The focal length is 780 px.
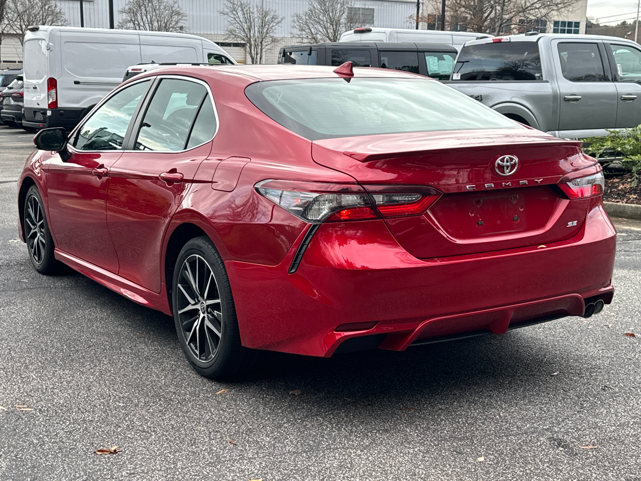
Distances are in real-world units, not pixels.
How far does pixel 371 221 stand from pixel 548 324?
2169 mm

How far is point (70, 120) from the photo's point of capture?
18453mm

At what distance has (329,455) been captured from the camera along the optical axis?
10.2ft

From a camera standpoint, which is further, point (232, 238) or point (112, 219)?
point (112, 219)

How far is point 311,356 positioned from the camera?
13.4 ft

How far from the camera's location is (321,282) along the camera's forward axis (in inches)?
127

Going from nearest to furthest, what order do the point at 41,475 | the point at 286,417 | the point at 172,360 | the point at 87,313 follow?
the point at 41,475 → the point at 286,417 → the point at 172,360 → the point at 87,313

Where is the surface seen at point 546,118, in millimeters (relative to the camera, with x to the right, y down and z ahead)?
(3062, -1647, 10570)

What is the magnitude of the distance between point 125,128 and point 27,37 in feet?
52.4

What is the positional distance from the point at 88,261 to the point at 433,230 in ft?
9.37

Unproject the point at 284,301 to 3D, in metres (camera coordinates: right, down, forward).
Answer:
(-0.16, 0.26, 3.38)

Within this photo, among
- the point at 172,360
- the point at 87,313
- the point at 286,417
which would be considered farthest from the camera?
the point at 87,313

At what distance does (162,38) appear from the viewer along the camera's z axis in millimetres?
18562

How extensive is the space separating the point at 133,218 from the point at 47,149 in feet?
4.59

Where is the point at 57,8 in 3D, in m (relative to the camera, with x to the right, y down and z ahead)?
(-19.43, -17.18, 57.75)

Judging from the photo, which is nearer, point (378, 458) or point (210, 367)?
point (378, 458)

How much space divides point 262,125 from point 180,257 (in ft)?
2.76

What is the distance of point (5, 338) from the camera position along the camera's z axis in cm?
465

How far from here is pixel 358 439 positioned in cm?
326

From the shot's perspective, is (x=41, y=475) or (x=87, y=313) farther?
(x=87, y=313)

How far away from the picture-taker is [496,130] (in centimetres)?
390

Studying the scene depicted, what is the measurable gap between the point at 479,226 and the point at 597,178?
833 millimetres

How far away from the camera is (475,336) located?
3488 mm
